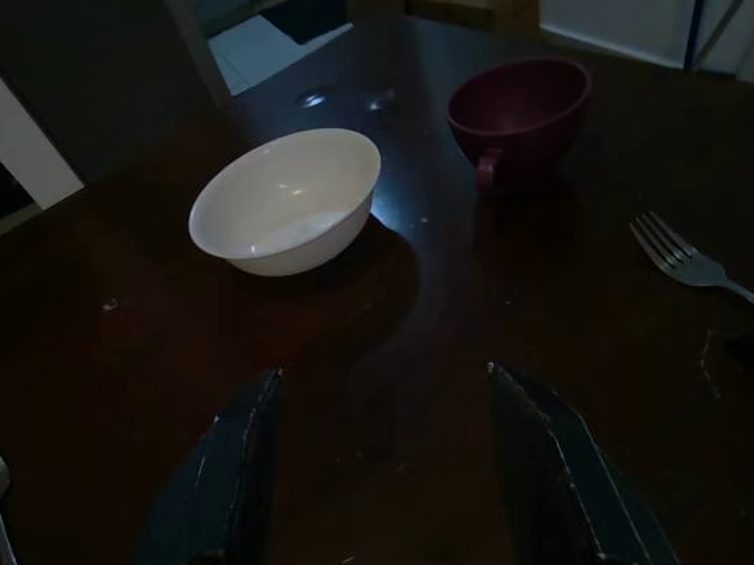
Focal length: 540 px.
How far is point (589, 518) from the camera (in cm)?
6.8
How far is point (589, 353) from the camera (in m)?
0.291
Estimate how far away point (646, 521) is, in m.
0.069
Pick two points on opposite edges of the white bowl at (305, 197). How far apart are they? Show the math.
Physical size ≈ 14.2 cm
Opposite edges: (202, 249), (379, 160)
Size in the image = √((379 − 202)² + (249 − 160)²) = 198 px
